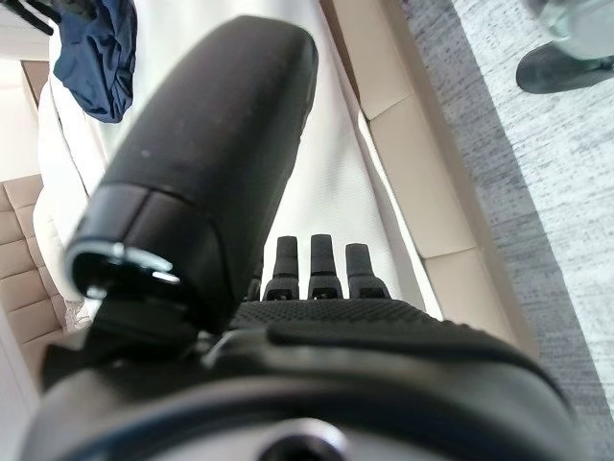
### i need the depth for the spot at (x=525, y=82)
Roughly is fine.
It's 51 centimetres away.

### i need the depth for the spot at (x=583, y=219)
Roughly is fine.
It's 52 centimetres away.

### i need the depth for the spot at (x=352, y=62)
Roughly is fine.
It's 44 centimetres away.

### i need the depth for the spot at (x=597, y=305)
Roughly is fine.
It's 54 centimetres away.

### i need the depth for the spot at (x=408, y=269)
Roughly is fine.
It's 43 centimetres away.

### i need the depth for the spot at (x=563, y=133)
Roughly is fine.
It's 50 centimetres away.

